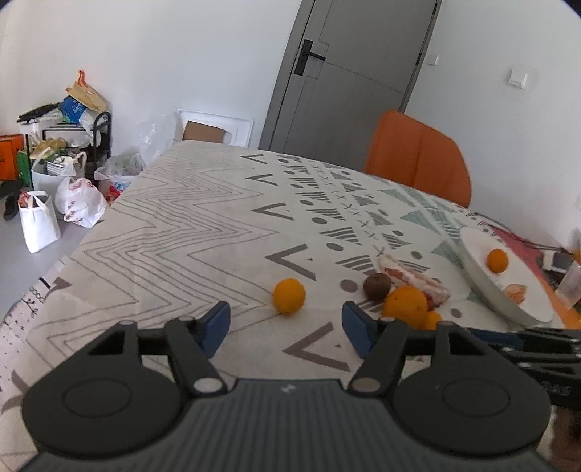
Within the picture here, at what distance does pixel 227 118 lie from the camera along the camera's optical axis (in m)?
1.486

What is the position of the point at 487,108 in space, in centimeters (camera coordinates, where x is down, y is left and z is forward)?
(-65.6, -97.9, 92.1)

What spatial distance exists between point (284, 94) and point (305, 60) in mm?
252

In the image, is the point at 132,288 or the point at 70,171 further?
the point at 70,171

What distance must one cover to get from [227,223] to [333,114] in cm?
157.4

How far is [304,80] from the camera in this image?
1.416 metres

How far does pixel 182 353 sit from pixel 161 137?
152.5cm

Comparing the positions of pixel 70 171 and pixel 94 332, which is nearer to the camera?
pixel 94 332

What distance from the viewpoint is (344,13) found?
3.797 feet

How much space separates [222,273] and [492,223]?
800 millimetres

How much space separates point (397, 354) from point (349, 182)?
1.359 ft

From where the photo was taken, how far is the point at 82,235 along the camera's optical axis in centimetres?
107.5

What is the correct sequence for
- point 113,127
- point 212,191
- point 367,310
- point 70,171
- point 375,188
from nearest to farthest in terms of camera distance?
point 367,310 < point 212,191 < point 375,188 < point 70,171 < point 113,127

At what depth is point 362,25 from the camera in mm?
1213

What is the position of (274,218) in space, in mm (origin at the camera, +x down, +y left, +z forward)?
(-25, 14, 286)

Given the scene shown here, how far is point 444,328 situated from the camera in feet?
0.277

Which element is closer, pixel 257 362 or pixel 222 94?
pixel 257 362

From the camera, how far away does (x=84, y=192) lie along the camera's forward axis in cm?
102.3

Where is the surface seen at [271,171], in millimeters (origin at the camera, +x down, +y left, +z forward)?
(-105, 24, 393)

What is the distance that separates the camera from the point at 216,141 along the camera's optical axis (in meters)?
1.520

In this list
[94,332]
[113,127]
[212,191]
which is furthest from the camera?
[113,127]

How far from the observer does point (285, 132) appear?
1605 millimetres

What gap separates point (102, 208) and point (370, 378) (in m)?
1.428
